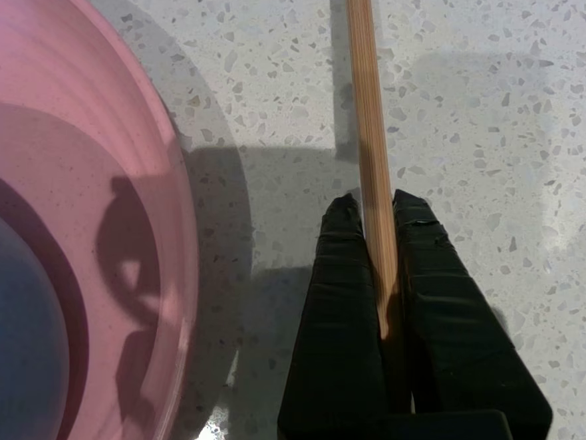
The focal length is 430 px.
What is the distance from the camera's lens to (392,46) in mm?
147

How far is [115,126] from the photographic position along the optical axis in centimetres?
13.7

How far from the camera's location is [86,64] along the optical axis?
137 mm

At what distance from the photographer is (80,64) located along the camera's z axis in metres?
0.137

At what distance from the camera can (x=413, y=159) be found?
5.49 inches

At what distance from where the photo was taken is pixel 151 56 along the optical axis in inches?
6.06

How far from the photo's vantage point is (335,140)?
0.143 m

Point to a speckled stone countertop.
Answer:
[584,185]

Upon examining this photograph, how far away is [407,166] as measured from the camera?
13.9cm

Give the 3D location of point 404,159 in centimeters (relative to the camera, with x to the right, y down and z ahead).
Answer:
(3.7, -2.0, 14.0)
